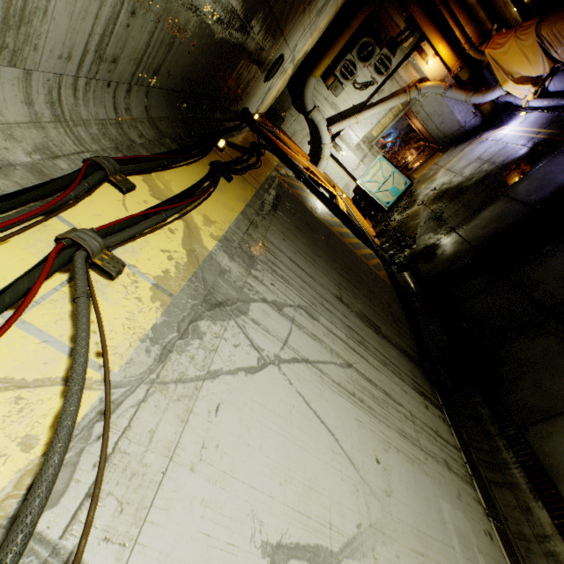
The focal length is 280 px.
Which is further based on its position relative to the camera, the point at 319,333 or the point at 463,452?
the point at 463,452

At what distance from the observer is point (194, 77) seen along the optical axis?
170 inches

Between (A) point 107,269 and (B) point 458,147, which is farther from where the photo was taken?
(B) point 458,147

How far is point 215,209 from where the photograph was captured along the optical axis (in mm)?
3551

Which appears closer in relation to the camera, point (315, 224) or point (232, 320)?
point (232, 320)

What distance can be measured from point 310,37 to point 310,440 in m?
12.2

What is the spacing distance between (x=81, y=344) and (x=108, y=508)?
0.73 meters

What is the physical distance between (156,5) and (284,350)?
3.45 m

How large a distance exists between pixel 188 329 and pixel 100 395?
0.72m

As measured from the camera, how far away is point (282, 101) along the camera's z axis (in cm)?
1272

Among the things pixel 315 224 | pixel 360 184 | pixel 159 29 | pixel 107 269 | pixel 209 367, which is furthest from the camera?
pixel 360 184

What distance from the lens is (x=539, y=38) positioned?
7.82 m

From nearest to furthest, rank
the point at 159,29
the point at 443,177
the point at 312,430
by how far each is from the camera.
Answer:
the point at 312,430
the point at 159,29
the point at 443,177

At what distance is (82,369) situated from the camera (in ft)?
4.34

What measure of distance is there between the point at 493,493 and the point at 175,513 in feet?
15.3

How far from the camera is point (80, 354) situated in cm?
136

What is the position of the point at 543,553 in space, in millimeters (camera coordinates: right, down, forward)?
(3183, 3312, 3436)

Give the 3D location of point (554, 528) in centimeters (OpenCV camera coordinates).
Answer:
(344, 310, 355)

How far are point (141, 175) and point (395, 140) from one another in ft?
67.4

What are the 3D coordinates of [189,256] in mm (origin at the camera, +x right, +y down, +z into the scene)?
(-856, -242, 2621)

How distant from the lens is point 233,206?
13.0 feet

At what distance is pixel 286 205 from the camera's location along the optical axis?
5793 millimetres

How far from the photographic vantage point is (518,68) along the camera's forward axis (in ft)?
30.4
